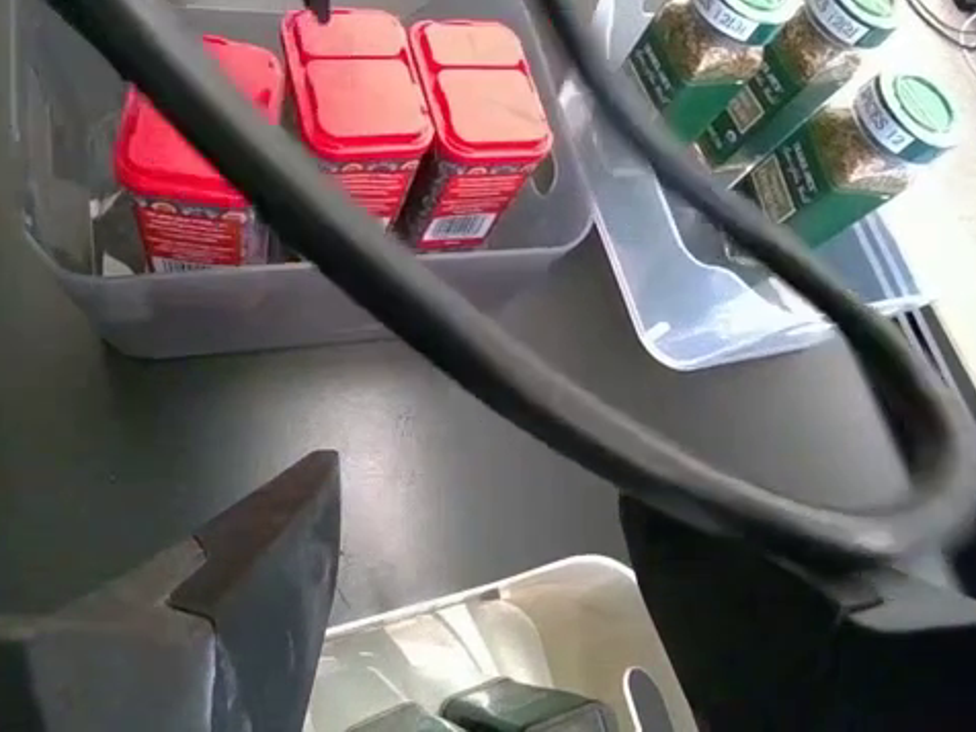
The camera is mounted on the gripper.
<question>With the least rotation, the arm should get the green lid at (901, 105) off the edge of the image. Should the camera yaw right or left?
A. right
B. left</question>
<answer>B.</answer>
<question>The green lid should sit in the middle of the final image. Trimming is not allowed, only adding canvas: which side, left or right?
A. right
B. left</question>
<answer>A.</answer>
<question>On a centred gripper, which side is a bumper pad against the green-lidded jar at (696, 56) least needed, right or left?
A. right
B. left</question>
<answer>B.</answer>
<question>After a quarter turn to the right, which edge would the green-lidded jar be closer to, the bottom or top?
A. bottom
B. top</question>
<answer>A.</answer>
